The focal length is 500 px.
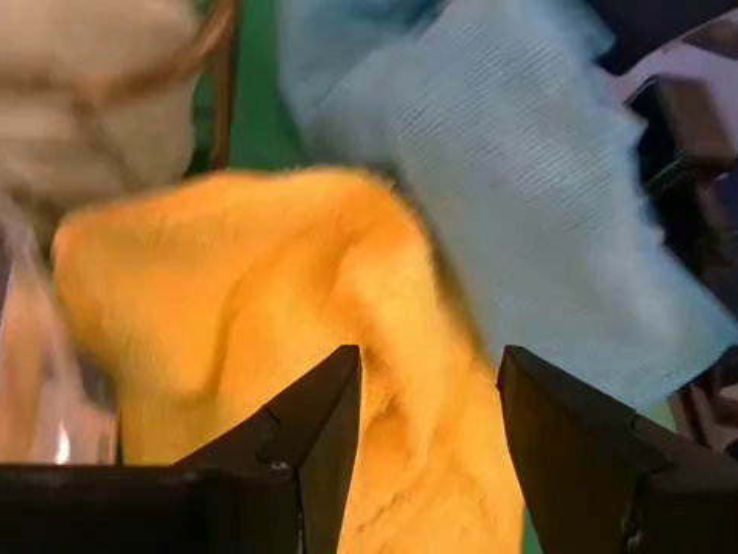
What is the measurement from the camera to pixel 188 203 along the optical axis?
137 millimetres

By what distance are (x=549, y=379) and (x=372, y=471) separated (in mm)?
86

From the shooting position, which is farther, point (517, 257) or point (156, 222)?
point (517, 257)

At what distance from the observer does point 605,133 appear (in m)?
0.160

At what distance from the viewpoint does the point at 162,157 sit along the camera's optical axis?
17.1cm

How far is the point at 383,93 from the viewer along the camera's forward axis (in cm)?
17.3

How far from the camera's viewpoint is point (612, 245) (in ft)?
0.544

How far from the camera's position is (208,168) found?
0.714ft

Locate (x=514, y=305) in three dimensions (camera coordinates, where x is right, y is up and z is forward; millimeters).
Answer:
(51, -10, 173)

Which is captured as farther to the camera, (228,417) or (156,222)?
(228,417)

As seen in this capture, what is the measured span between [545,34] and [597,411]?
0.128 meters

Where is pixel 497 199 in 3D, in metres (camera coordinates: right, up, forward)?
(0.040, 0.024, 0.157)

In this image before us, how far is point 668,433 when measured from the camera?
0.217 ft

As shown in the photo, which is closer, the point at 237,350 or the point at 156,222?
the point at 156,222

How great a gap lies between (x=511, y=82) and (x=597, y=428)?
0.395 ft

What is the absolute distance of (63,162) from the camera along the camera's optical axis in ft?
0.455

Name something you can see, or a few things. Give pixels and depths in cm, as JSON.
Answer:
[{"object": "yellow towel", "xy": [260, 293], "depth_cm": 17.2}]

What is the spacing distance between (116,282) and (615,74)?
0.921m
